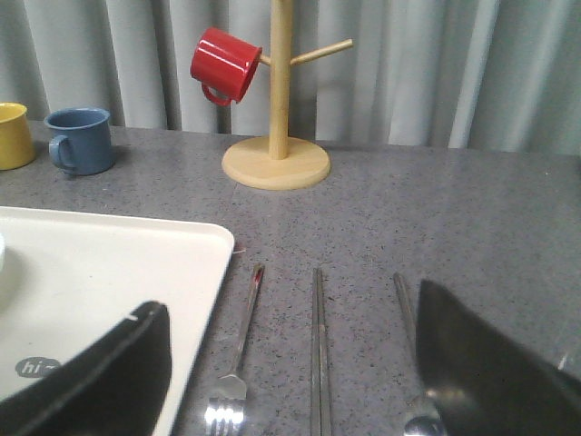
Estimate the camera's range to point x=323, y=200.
Point x=323, y=200 appears at a camera distance of 21.2 in.
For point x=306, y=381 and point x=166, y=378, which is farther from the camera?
Depth comparison of point x=306, y=381 and point x=166, y=378: the farther is point x=306, y=381.
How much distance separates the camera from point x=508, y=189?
The camera sees point x=508, y=189 at a depth of 22.7 in.
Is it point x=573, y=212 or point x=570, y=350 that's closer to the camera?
Measured from the camera, the closer of point x=573, y=212 and point x=570, y=350 is point x=570, y=350.
